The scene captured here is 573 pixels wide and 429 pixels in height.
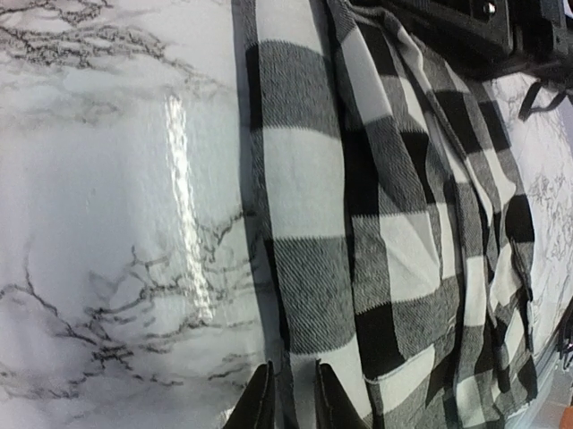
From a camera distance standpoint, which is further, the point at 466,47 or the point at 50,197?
the point at 466,47

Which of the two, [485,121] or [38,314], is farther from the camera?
[485,121]

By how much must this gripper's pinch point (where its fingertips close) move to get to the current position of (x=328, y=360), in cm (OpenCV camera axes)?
(1.1, -0.5, 0.3)

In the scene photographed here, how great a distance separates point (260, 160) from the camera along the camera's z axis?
10.1 centimetres

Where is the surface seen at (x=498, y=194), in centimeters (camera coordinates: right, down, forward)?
(12.7, -1.6, 15.7)

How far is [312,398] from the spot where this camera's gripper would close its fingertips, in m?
0.014

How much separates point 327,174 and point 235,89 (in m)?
0.053

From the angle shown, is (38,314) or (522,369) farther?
(522,369)

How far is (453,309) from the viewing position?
0.439 ft

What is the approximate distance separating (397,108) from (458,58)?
8.4 centimetres

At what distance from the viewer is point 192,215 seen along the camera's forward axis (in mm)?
104

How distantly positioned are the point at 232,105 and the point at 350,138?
0.163ft

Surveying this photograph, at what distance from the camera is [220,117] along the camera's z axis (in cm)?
11.1

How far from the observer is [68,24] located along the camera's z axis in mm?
82

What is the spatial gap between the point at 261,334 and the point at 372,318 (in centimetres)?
4.4

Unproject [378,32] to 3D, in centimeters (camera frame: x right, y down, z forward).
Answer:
(4.4, -9.7, 13.0)

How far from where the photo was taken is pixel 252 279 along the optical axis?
11.2 cm

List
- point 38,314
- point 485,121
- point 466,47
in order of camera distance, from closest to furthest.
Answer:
point 38,314
point 466,47
point 485,121

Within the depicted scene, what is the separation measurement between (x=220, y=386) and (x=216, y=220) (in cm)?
6.4

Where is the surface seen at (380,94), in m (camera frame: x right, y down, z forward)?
(0.035, -0.050, 0.109)

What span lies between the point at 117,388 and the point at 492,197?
8.08 inches

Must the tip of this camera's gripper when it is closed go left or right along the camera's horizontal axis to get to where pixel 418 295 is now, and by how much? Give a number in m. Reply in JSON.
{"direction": "right", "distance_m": 0.051}

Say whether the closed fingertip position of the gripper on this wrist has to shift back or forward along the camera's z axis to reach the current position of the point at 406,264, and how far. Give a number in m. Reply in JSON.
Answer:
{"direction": "forward", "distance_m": 0.019}

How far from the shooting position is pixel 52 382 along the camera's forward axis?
73 millimetres

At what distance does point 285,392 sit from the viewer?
110 mm

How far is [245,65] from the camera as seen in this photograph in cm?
11.8

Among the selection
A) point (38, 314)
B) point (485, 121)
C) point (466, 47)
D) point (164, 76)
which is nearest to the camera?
point (38, 314)
